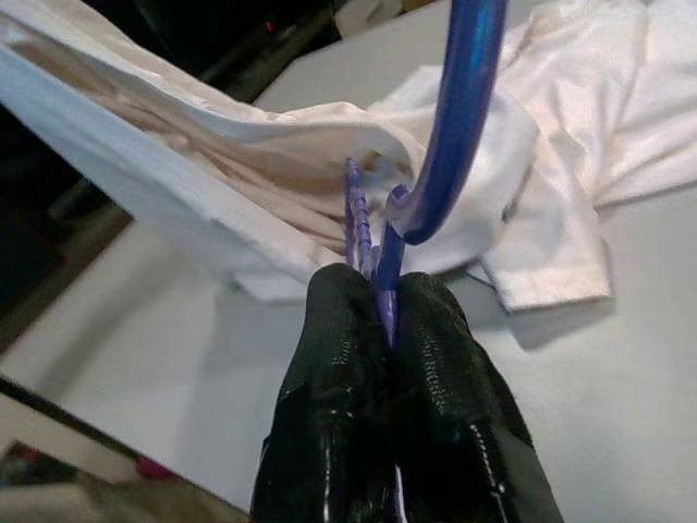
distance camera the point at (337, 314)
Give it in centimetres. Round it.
7
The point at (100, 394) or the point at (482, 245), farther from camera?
point at (100, 394)
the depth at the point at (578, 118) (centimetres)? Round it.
25
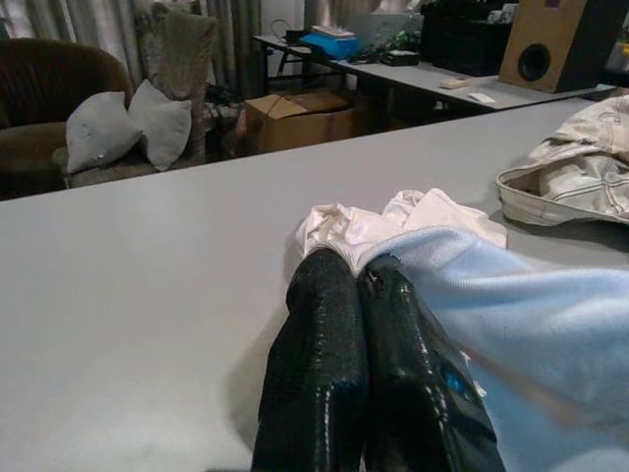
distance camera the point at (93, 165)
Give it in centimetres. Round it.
120
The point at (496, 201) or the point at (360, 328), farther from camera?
point at (496, 201)
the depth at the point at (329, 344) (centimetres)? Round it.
6
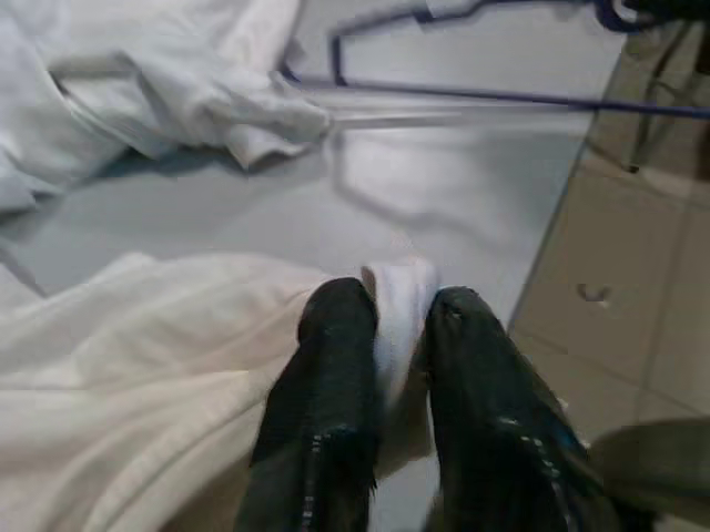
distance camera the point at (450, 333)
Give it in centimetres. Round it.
7
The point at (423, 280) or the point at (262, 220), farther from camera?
point at (262, 220)
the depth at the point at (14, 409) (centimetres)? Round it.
15
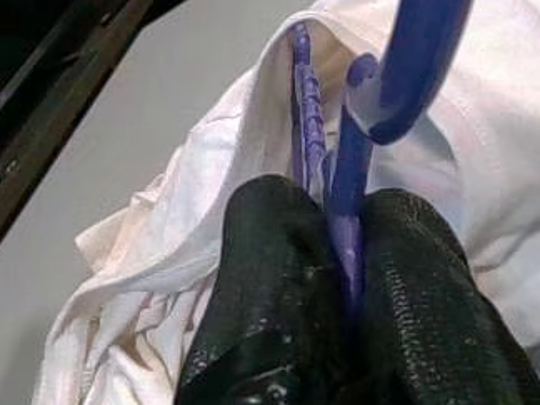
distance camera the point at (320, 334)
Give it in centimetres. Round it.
7
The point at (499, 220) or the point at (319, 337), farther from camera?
point at (499, 220)
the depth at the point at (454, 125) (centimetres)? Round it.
18
